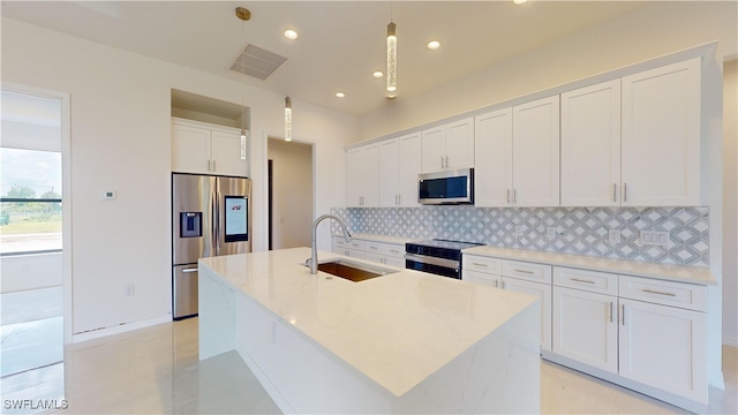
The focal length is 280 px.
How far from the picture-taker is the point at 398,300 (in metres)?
1.28

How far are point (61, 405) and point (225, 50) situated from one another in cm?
326

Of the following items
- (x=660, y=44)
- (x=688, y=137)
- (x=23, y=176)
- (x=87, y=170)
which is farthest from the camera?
(x=23, y=176)

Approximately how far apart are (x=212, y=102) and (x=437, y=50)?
2.93 m

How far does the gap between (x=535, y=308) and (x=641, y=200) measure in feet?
5.18

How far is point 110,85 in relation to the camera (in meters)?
2.98

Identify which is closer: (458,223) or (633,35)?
(633,35)

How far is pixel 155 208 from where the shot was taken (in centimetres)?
326

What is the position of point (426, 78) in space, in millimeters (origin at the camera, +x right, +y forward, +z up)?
(745, 3703, 1678)

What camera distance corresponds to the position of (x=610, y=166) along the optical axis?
223 cm

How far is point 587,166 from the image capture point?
235 centimetres

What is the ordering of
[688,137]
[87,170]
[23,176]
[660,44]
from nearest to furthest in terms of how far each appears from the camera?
[688,137] < [660,44] < [87,170] < [23,176]

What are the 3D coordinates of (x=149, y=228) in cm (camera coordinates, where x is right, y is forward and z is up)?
(-249, 321, -24)

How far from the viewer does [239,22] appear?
2588 millimetres

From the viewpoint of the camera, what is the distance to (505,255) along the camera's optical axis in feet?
8.63

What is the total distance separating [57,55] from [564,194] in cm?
490

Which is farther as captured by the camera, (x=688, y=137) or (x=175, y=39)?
(x=175, y=39)

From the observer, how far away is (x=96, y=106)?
291 centimetres

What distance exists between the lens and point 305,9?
7.99ft

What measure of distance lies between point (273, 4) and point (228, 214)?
8.12ft

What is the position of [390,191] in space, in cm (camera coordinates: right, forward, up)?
(31, 413, 23)

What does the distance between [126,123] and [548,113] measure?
429 cm

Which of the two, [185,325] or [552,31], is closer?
[552,31]
